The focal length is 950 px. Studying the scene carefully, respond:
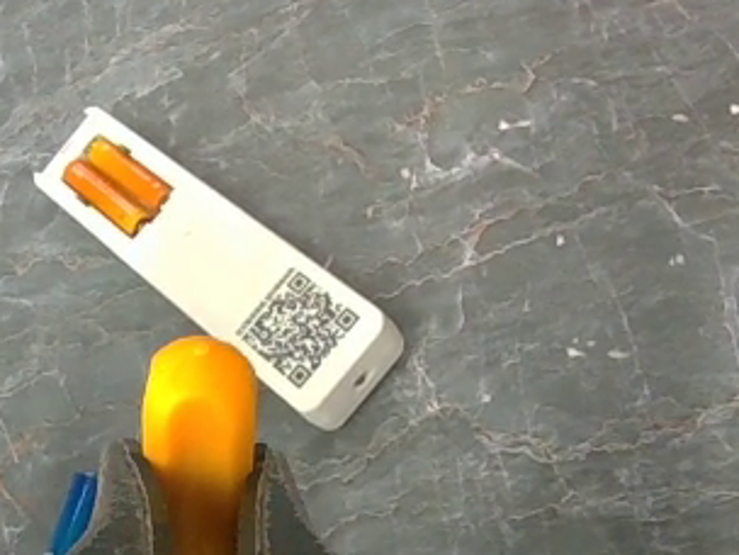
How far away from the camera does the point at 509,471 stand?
9.72 inches

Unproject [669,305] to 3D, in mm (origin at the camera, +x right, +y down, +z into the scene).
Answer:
(74, 8, 252)

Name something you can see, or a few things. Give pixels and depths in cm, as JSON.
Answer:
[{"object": "orange-handled screwdriver", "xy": [198, 429], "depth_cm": 12.3}]

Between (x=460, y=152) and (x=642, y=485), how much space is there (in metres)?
0.11

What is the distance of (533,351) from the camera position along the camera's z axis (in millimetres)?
259

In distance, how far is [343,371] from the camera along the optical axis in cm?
25.2

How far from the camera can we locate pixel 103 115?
32.7cm

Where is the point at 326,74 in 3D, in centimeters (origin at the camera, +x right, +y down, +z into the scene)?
(-1.5, -6.7, 32.5)

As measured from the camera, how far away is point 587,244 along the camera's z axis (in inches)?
10.50

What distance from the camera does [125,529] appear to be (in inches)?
4.29

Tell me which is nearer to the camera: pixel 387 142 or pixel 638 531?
pixel 638 531

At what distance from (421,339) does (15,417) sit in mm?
143

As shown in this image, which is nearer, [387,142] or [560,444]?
[560,444]

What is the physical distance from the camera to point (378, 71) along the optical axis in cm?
31.7

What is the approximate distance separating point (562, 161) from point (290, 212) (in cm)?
8.3

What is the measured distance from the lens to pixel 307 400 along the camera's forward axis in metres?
0.25

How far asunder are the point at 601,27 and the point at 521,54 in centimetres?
2.3
